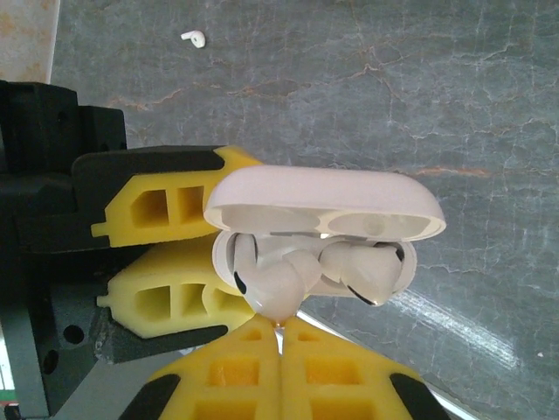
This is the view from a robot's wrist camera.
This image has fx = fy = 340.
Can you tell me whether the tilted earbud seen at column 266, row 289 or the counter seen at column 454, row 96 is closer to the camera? the tilted earbud
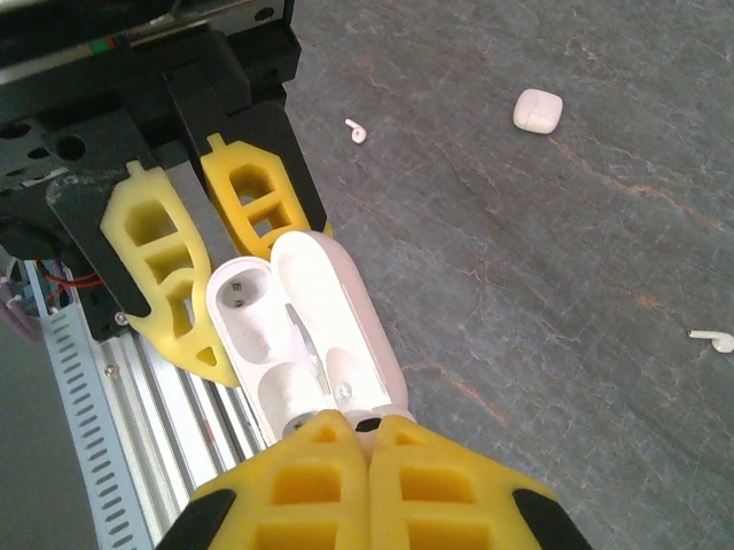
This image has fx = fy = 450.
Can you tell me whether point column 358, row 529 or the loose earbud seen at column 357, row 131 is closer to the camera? point column 358, row 529
